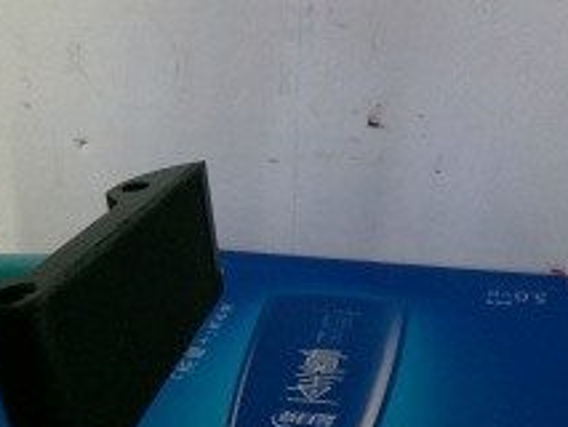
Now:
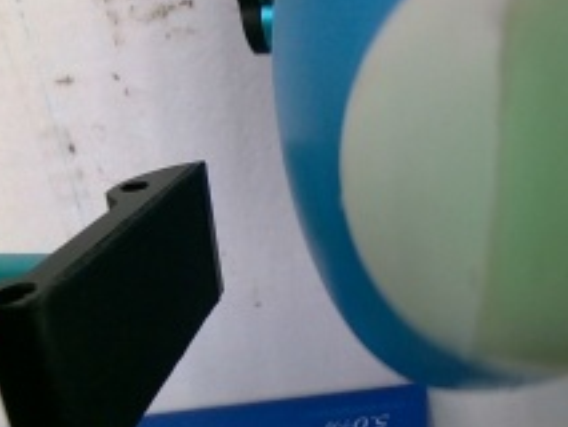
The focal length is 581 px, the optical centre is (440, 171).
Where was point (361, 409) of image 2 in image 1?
[520, 285]
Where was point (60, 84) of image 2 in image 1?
out of view
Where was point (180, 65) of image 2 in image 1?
out of view
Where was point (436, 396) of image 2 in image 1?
out of view
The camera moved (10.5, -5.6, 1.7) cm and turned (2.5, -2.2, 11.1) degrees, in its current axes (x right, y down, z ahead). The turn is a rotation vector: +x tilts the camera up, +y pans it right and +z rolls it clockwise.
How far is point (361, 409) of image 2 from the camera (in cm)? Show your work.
In image 1: (520, 285)
Lens distortion: small
With the camera's turn undone = (520, 285) rotated by (-2.5, 2.2, -11.1) degrees = (567, 292)
Parallax in x = 567 − 361 = 206 px
Pixels from centre = 567 − 440 = 127 px
Depth = (focal length × move right − pixels from centre × move ahead) ÷ parallax = (581 × 10.5 − 127 × 1.7) ÷ 206 = (6100.5 − 215.9) ÷ 206 = 5884.6 ÷ 206 = 28.6 cm
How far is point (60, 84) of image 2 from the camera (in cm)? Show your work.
In image 1: out of view, so can't triangulate
Estimated depth ≈ 26.2 cm
